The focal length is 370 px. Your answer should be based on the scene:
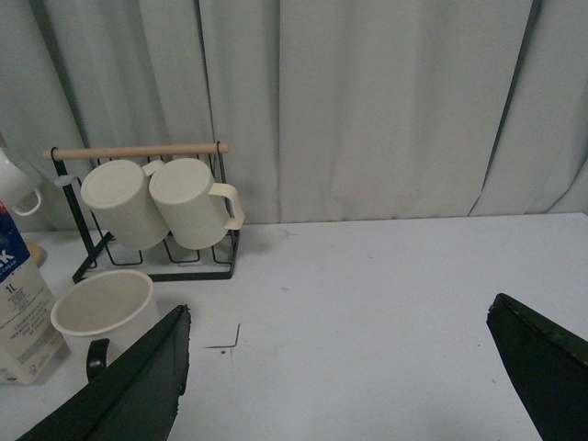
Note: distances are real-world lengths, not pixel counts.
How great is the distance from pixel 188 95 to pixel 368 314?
0.38m

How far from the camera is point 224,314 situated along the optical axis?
0.46 metres

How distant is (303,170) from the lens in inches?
22.73

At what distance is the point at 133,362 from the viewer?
76 millimetres

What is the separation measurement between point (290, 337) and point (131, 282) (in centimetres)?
18.8

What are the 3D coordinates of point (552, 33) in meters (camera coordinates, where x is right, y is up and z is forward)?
(0.330, 0.245, 0.463)

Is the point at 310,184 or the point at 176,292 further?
the point at 310,184

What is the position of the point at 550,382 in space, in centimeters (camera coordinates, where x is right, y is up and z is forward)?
(5.5, -3.4, 7.8)

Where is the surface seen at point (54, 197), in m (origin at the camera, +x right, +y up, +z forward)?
(-0.398, 0.045, 0.603)

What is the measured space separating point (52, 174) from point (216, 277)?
12.25 inches

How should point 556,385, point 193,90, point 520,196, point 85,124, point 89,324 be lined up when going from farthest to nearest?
point 520,196 → point 85,124 → point 193,90 → point 89,324 → point 556,385

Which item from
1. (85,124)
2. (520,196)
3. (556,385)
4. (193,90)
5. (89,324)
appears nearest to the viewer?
(556,385)

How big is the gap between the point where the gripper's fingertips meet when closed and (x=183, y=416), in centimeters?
31.5

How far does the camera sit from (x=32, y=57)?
468mm

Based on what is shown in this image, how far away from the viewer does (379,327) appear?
43.7 cm

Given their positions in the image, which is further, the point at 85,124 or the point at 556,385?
the point at 85,124

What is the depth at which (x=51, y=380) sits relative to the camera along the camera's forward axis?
1.258ft

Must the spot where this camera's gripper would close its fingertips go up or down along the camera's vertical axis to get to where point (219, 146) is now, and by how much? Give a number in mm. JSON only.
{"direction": "up", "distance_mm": 125}

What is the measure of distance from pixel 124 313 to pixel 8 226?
5.82 inches

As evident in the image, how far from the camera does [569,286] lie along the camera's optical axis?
491 millimetres

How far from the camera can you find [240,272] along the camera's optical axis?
535 mm

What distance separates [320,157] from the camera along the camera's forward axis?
56.4 cm

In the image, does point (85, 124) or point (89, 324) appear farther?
point (85, 124)

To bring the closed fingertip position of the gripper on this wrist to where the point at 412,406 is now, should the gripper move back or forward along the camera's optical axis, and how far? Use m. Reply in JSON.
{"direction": "forward", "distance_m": 0.249}

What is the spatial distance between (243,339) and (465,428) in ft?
0.79

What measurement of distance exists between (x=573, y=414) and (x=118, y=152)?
0.51 m

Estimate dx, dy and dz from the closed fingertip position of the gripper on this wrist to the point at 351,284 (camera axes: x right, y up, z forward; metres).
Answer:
(0.071, -0.060, 0.406)
